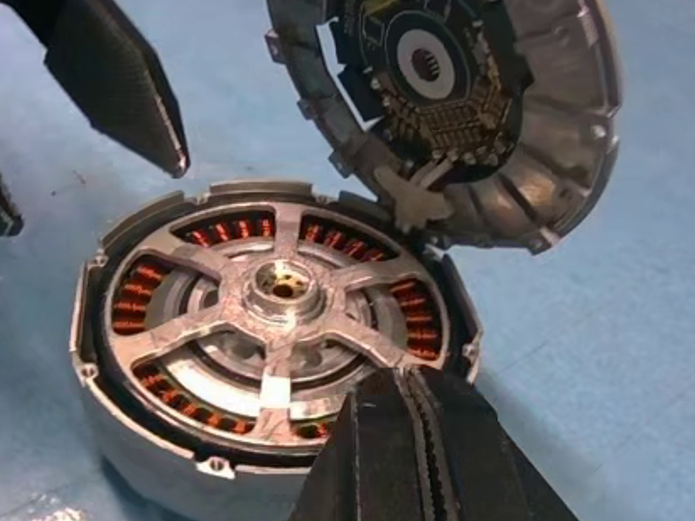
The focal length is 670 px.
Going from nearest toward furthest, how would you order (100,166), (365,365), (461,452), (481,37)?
1. (461,452)
2. (481,37)
3. (365,365)
4. (100,166)

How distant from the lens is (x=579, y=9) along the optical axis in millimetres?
109

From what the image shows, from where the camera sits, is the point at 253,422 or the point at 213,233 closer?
the point at 253,422

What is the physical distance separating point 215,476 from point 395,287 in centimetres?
6.8

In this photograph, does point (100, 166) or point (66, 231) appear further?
point (100, 166)

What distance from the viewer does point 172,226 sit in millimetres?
174

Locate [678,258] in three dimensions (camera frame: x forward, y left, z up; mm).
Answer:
(267, -130, 0)

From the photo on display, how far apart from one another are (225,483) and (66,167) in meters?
0.156

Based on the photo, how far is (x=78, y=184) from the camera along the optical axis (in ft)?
0.768

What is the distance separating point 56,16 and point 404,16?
0.098m

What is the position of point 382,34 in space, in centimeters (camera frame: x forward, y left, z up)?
(15.2, -0.8, 4.9)

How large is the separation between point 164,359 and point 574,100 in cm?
9.7

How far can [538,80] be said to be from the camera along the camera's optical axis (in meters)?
0.124

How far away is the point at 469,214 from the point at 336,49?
5.1cm

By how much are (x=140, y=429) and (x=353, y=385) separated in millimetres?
46

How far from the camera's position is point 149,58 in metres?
0.176

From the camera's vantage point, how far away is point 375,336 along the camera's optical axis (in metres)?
0.155

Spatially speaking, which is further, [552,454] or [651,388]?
[651,388]

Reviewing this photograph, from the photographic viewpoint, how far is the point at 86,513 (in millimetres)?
146

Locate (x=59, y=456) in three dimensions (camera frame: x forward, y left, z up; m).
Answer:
(0.155, 0.069, -0.047)

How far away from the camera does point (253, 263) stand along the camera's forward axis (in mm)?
165

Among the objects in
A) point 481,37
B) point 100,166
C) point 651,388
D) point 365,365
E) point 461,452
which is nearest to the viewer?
point 461,452

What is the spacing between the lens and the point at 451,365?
0.153 metres
